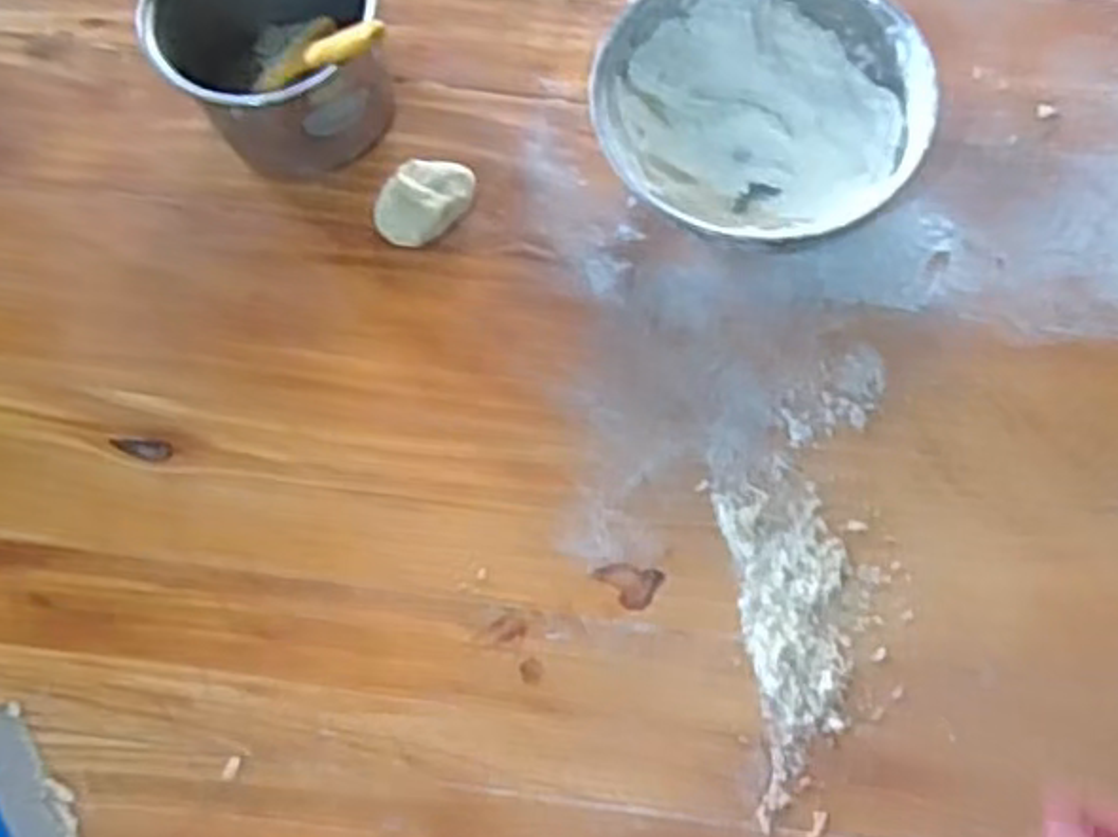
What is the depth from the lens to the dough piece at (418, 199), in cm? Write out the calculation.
Opposite edges: (373, 203), (474, 203)
Physical span across the view ≈ 6.3 cm
Span in pixels = 474 − 373 = 101 px
Focal length ≈ 1160 px
Depth = focal length × physical span ÷ span in pixels = 1160 × 6.3 ÷ 101 = 72.4 cm
